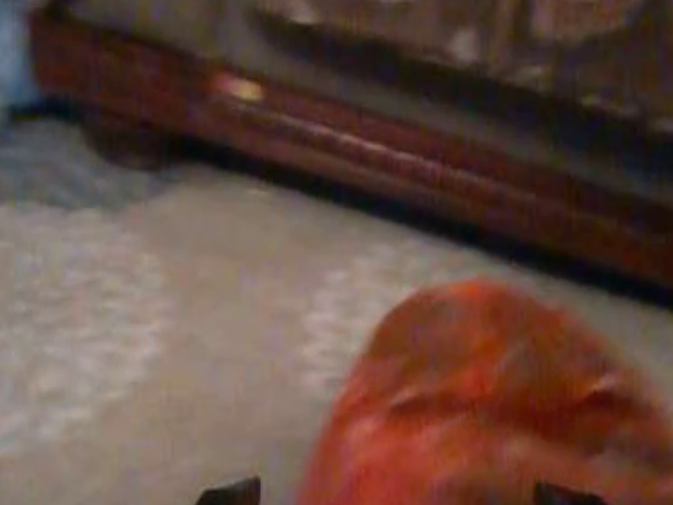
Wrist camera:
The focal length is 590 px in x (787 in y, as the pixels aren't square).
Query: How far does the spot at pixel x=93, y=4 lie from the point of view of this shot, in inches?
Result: 32.2in
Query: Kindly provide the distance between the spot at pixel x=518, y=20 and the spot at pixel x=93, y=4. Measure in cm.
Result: 55.2cm
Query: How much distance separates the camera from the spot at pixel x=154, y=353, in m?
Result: 0.697m
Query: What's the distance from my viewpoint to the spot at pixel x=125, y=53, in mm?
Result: 832mm
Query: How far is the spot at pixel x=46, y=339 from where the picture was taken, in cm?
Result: 68.3cm
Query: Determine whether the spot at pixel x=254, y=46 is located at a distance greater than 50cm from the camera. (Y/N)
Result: Y
